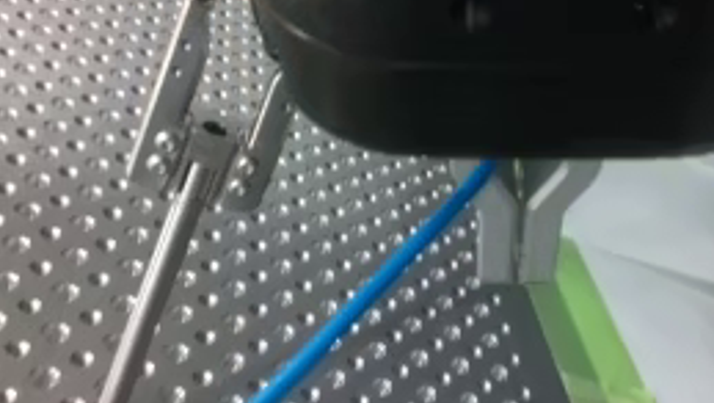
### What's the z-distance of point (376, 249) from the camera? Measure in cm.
40.6 cm.

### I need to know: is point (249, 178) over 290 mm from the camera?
No.

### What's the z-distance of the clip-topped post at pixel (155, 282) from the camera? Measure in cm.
23.3 cm.

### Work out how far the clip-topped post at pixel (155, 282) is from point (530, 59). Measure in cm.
17.1 cm.

